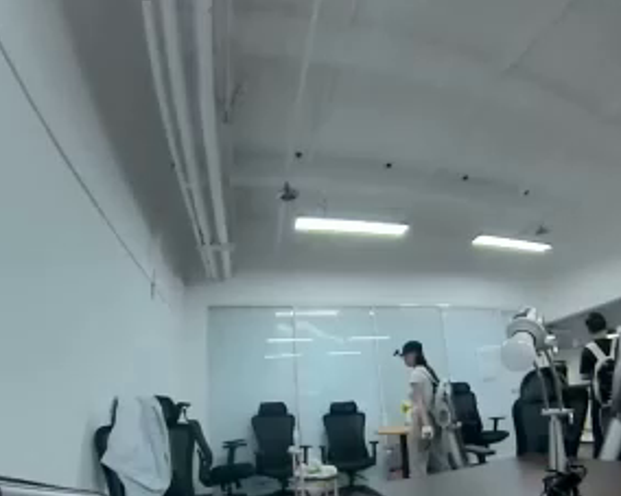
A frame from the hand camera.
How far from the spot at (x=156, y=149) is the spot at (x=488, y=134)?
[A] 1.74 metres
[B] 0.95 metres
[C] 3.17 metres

[C] 3.17 metres

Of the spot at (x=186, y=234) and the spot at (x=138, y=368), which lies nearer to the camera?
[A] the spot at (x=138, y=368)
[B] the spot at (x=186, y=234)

[A] the spot at (x=138, y=368)

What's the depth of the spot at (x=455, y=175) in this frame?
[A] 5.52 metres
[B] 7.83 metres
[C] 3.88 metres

[C] 3.88 metres

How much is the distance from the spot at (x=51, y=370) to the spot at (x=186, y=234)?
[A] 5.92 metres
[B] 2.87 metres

[B] 2.87 metres

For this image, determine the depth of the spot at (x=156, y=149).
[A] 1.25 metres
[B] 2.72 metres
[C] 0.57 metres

[B] 2.72 metres

